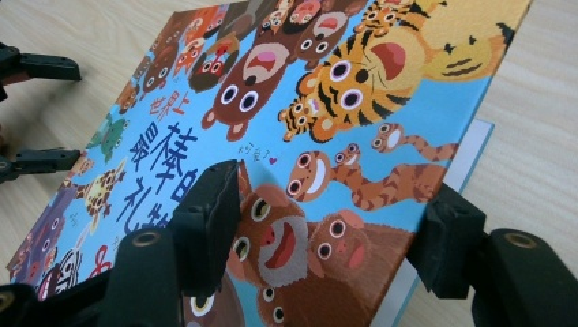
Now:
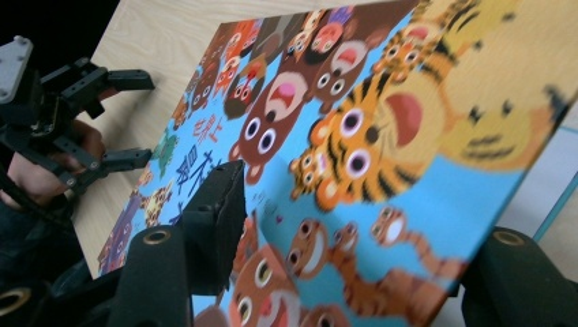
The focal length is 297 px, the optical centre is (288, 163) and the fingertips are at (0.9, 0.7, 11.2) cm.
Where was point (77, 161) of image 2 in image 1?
out of view
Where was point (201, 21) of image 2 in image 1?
[154, 13]
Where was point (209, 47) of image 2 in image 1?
[161, 33]
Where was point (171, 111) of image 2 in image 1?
[110, 100]
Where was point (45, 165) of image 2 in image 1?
out of view
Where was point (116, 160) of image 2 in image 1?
[33, 160]
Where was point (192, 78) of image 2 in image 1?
[141, 64]
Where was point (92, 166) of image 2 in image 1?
[1, 166]
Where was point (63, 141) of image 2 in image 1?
out of view
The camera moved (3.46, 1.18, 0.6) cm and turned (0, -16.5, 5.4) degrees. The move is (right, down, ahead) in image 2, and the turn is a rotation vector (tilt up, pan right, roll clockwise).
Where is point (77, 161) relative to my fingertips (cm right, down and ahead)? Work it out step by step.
Match in image 1: out of view, so can't triangulate
Estimated depth ~ 26.4 cm
Right of the camera ~ -19.0 cm
Down from the camera ~ -0.1 cm
From the fingertips = (right, down, depth) - fingertips = (-19.0, -0.1, 26.4) - (0.9, 0.7, 11.2) = (-19.9, -0.8, 15.2) cm
Between the fingers? no
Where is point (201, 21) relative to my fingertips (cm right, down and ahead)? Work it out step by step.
Match in image 1: (154, 13)
Lens distortion: small
With the camera's turn undone = (154, 13) rotated by (0, 16.5, -5.4) degrees = (235, 34)
Parallax in x = 235 - 201 = 34 px
Pixels from centre = 235 - 288 = -53 px
Depth = (focal length * move right - pixels from centre * move ahead) / parallax = (297 * 3.46 - (-53) * 0.6) / 34 = (1027.62 - (-31.8)) / 34 = 1059.42 / 34 = 31.2 cm
Right of the camera = (x - centre x) * depth / focal length = (201 - 288) * 31.2 / 297 = -9.1 cm
Down from the camera = (y - centre y) * depth / focal length = (21 - 163) * 31.2 / 297 = -14.9 cm
From the fingertips = (right, down, depth) - fingertips = (-9.1, -14.9, 31.2) - (0.9, 0.7, 11.2) = (-10.0, -15.6, 20.0) cm
Between the fingers? no
